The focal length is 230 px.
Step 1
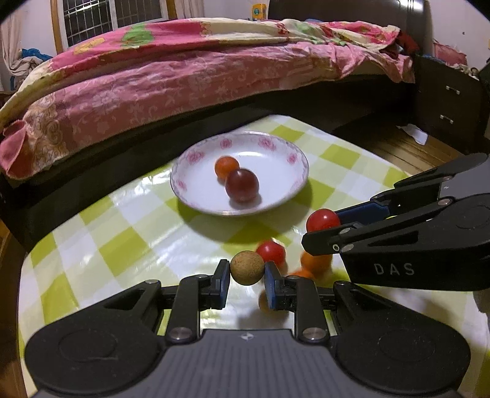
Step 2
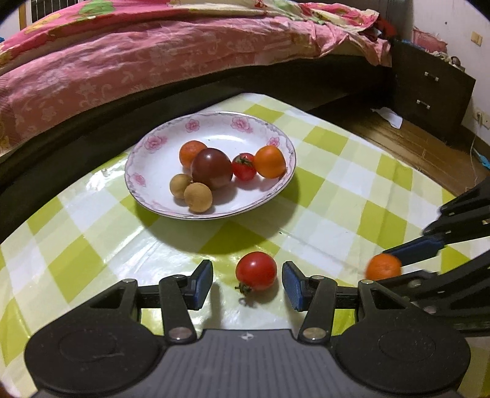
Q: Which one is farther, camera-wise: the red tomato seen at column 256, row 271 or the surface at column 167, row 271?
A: the surface at column 167, row 271
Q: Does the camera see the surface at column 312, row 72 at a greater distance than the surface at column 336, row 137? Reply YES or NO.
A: YES
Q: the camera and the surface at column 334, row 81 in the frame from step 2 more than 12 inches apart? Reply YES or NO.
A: YES
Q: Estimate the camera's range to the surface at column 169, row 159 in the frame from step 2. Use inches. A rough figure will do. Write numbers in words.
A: ten inches
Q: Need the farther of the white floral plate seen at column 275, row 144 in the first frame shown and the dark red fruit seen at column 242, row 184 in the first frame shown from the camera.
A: the white floral plate
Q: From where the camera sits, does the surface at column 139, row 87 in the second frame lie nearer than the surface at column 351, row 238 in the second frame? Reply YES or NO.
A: NO
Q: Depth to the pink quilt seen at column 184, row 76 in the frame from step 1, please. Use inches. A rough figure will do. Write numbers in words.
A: twelve inches
